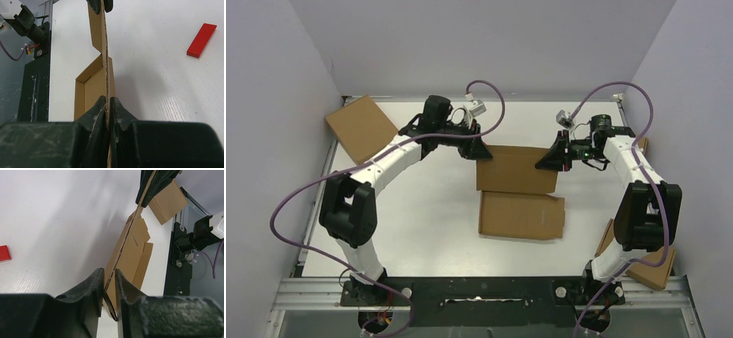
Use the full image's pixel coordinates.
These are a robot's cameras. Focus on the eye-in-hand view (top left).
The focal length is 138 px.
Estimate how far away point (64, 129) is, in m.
0.032
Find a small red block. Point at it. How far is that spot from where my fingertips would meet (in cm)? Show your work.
Where the fingertips would meet: at (108, 100), depth ≈ 14.9 cm
Small red block: at (201, 40), depth ≈ 31.1 cm
Ahead = object depth − fingertip depth = 31.1 − 14.9 = 16.2 cm
Right of the fingertips ≈ 21.0 cm
Down from the fingertips ≈ -11.5 cm
Distance = √(ahead² + right² + down²) = √(16.2² + 21.0² + (-11.5)²) = 28.9 cm
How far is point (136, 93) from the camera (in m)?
0.337
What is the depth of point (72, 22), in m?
0.571
